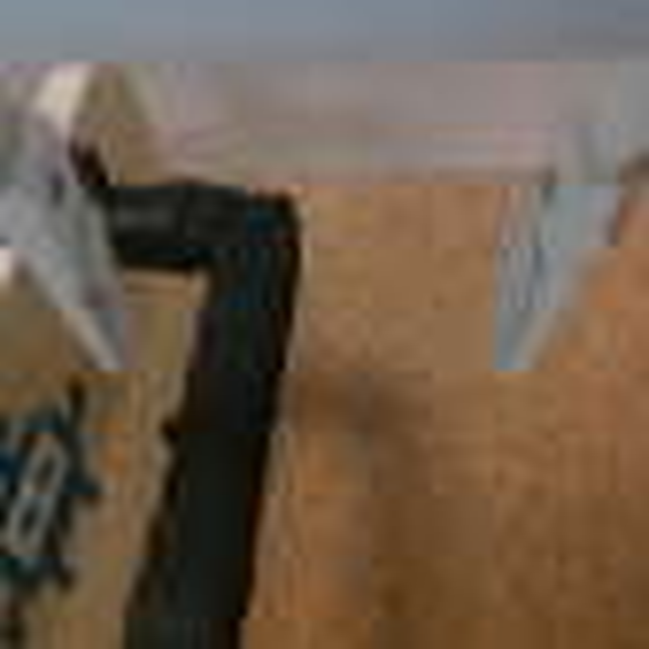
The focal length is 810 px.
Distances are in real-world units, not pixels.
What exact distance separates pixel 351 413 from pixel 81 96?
0.641 feet

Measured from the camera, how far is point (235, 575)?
22.1 centimetres

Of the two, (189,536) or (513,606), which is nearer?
(189,536)

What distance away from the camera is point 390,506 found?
38.5 cm

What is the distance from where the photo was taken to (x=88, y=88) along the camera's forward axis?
1.010 feet

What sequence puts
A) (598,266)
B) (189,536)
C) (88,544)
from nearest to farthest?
(189,536)
(88,544)
(598,266)

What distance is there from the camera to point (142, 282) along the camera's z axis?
0.35 metres

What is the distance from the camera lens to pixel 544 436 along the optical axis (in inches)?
15.65

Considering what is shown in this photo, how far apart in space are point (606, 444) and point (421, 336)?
0.11m

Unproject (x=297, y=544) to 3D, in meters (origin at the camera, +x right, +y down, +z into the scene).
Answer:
(-0.016, 0.101, 0.375)

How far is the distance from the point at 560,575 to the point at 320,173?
0.27 m

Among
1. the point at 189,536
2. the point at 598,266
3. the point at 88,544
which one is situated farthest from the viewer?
the point at 598,266

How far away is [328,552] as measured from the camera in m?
0.37

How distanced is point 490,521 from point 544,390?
0.246 ft

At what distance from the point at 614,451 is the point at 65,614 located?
252 millimetres

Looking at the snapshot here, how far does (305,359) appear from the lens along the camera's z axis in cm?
42.7

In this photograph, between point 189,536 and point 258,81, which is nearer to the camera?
point 189,536

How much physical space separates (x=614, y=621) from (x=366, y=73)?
29.9 centimetres

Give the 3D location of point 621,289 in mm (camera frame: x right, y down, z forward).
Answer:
(155, -19, 437)

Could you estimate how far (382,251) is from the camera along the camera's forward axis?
0.46 metres

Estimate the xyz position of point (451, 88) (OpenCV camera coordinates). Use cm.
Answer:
(6.5, -13.0, 44.6)

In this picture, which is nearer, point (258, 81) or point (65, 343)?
point (65, 343)

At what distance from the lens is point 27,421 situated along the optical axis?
0.27 metres
